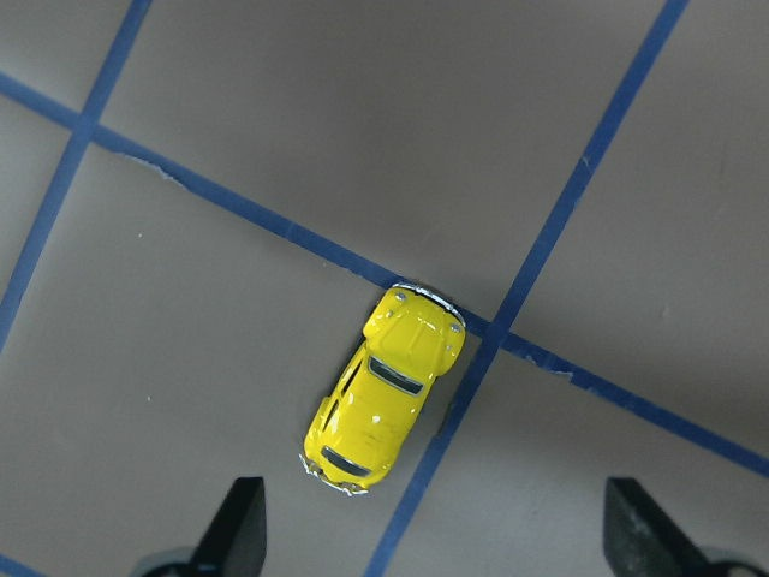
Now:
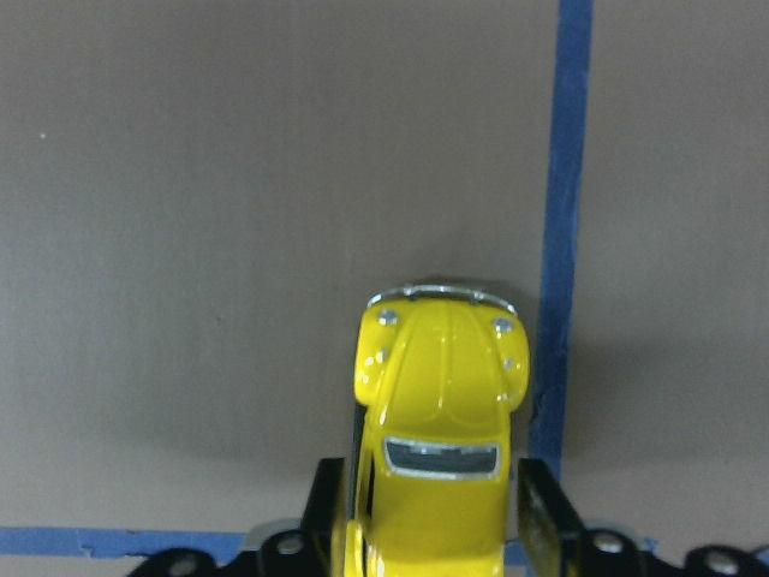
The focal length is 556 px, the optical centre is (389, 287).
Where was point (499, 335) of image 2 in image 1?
moved
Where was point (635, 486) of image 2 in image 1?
out of view
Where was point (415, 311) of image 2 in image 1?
moved
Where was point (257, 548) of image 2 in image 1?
on the gripper
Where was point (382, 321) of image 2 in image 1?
moved
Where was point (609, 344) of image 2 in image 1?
out of view
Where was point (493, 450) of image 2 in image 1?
moved
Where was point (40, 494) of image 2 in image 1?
out of view
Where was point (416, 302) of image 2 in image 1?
moved
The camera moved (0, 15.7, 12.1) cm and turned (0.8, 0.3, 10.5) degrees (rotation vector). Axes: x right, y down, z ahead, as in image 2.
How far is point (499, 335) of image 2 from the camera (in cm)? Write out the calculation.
Same point in image 1: it moved, so can't triangulate
Depth ≈ 14.5 cm
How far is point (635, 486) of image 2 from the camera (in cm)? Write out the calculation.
Same point in image 1: out of view, so can't triangulate
Depth ≈ 17.5 cm
